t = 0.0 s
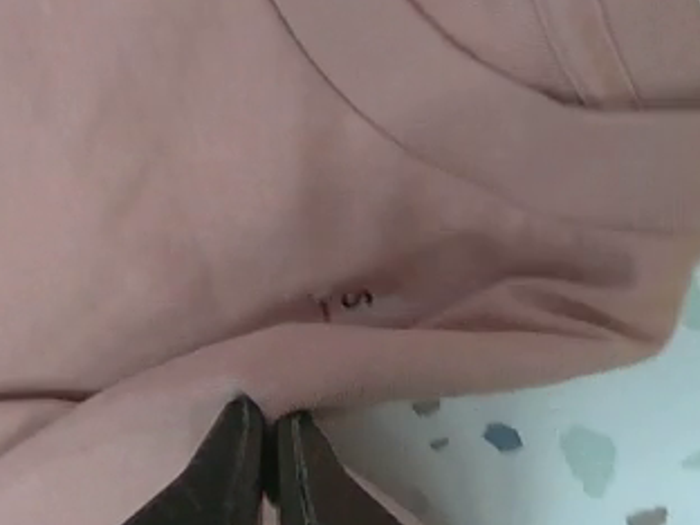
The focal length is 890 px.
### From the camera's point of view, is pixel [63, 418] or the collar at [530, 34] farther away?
Pixel [63, 418]

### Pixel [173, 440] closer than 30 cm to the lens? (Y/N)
Y

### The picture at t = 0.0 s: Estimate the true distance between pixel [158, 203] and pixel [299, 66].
Roughly 4.6 cm

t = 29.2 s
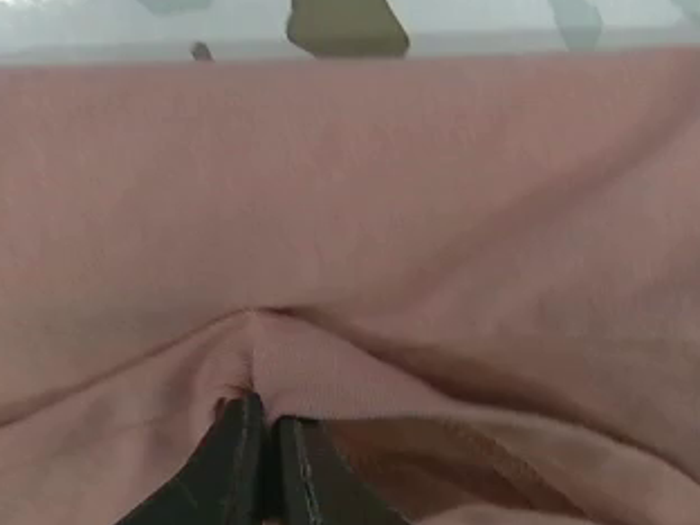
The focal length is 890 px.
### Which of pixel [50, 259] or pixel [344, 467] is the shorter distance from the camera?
Pixel [344, 467]

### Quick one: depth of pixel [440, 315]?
Roughly 14.9 cm

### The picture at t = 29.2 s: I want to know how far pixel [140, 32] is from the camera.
Roughly 15.2 cm

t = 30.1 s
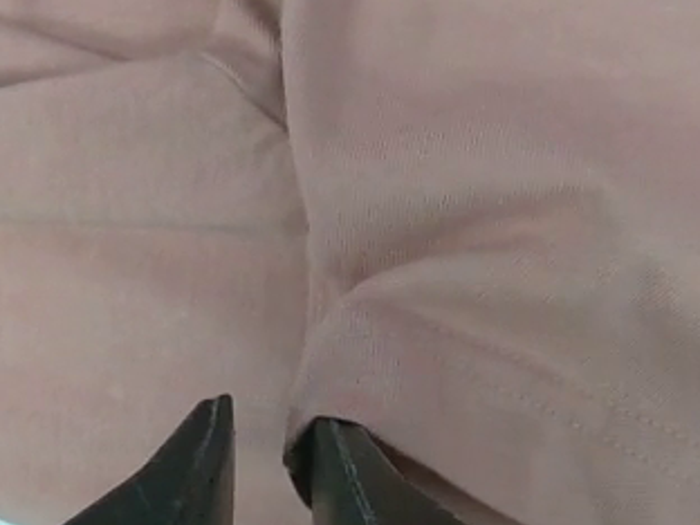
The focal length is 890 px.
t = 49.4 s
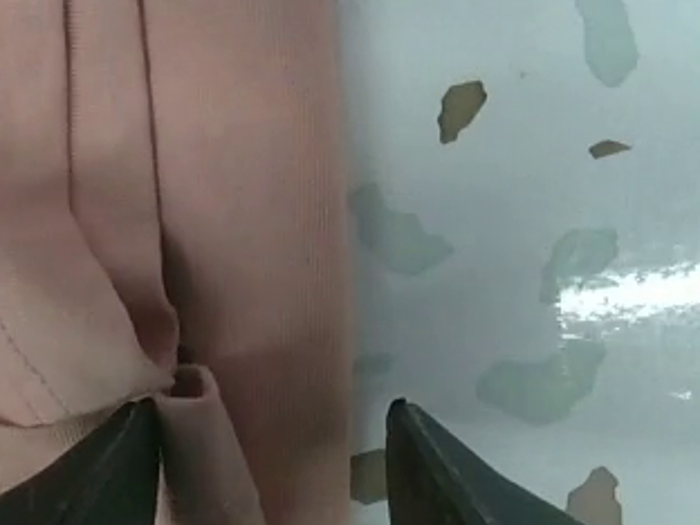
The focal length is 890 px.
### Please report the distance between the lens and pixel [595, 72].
Roughly 13.7 cm

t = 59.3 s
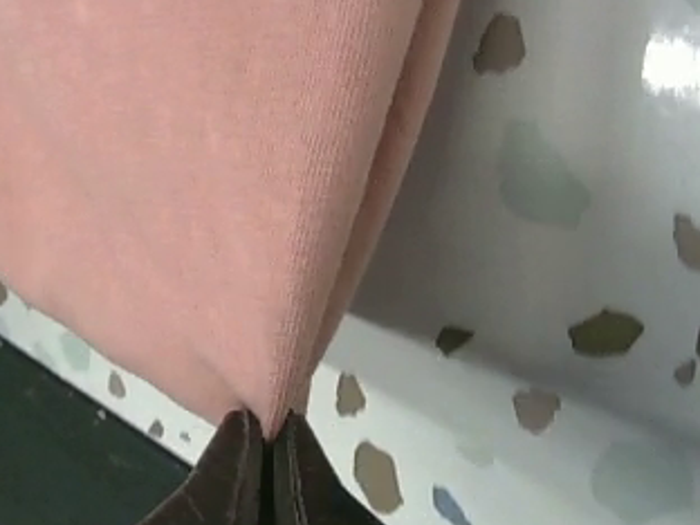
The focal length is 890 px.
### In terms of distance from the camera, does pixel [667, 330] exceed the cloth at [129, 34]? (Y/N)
N

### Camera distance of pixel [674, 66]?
Roughly 13.1 cm

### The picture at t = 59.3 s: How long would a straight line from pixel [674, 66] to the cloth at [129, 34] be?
Roughly 9.7 cm

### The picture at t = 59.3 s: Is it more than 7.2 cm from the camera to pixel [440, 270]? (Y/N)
Y

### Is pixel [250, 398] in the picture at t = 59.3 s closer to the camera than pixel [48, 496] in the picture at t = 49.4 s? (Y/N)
N

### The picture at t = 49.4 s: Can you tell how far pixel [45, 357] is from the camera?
Roughly 13.0 cm

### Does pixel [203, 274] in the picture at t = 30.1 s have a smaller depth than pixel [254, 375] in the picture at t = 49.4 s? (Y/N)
N

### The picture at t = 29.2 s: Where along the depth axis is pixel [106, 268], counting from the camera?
Roughly 14.5 cm

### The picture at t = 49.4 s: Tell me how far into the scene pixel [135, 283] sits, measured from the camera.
Roughly 14.1 cm

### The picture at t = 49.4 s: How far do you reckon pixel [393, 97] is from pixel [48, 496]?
Roughly 8.0 cm

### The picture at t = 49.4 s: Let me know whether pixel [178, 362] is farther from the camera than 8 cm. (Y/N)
Y

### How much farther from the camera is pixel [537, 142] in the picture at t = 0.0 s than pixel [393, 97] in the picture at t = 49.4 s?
4.4 cm

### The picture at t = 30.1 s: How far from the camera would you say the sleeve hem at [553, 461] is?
Roughly 17.2 cm

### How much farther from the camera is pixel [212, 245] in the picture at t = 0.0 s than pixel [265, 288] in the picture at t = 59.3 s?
6.5 cm

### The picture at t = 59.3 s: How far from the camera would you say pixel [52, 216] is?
Roughly 19.4 cm

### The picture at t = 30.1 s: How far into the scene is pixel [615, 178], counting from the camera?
Roughly 15.6 cm

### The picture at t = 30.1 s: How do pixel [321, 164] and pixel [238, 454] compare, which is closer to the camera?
Pixel [321, 164]

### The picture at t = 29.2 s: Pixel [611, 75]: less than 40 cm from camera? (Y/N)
Y

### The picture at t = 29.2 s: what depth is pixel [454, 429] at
Roughly 15.3 cm

